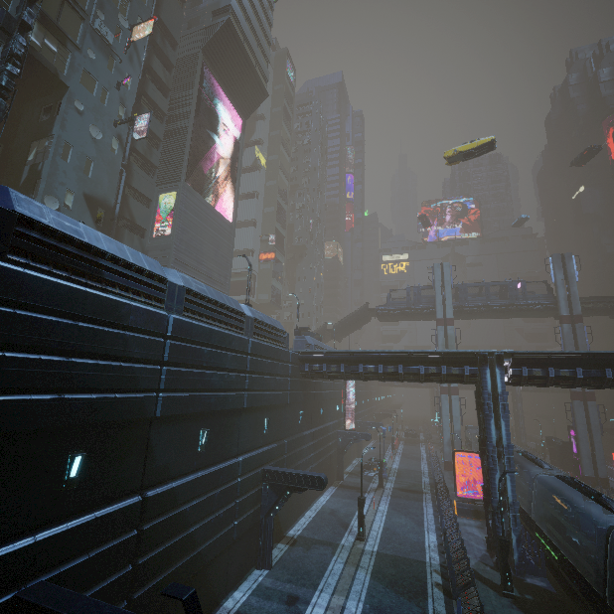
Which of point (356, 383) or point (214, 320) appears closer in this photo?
point (214, 320)

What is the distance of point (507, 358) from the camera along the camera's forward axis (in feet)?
75.7

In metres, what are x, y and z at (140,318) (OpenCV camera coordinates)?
(-5.42, 0.38, 10.27)

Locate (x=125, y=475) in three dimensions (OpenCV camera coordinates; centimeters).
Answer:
(-562, 521, 970)

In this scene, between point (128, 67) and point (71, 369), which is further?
point (128, 67)

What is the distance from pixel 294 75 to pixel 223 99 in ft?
134

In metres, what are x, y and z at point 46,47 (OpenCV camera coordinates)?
(-16.38, -16.28, 19.98)

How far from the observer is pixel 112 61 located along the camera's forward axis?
966 inches

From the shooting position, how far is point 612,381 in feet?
59.9

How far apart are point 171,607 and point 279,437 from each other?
33.3 ft

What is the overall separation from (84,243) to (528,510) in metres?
29.6

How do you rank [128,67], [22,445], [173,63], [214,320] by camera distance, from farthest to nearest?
1. [173,63]
2. [128,67]
3. [214,320]
4. [22,445]

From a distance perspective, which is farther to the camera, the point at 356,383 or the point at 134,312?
the point at 356,383

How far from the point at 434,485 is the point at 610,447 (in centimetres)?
4729

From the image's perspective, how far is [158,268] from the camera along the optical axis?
476 inches

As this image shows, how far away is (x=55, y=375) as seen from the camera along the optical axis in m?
7.74

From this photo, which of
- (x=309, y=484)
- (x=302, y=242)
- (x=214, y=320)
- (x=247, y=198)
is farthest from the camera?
(x=302, y=242)

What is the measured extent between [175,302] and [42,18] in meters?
22.1

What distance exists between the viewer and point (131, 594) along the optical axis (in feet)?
31.5

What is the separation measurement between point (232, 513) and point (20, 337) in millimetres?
12208

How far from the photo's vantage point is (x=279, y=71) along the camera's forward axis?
71.8 m

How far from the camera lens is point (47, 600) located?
6.55 meters

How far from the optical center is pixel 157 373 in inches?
426
